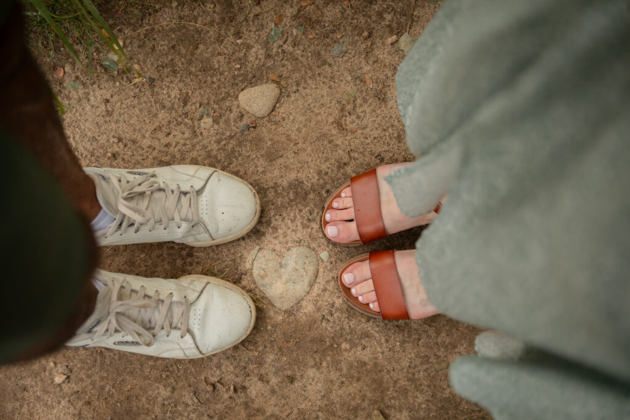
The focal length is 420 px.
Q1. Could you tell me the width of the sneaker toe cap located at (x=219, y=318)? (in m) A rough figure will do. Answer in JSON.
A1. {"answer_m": 0.10}

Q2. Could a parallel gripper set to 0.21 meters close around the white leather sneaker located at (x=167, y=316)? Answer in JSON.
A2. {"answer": true}

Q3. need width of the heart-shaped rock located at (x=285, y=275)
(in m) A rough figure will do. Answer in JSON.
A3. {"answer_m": 0.10}

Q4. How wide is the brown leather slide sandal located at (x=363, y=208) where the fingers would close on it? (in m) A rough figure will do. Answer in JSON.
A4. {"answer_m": 0.10}

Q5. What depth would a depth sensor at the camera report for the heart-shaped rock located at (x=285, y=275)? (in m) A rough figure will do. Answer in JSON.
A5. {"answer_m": 0.64}

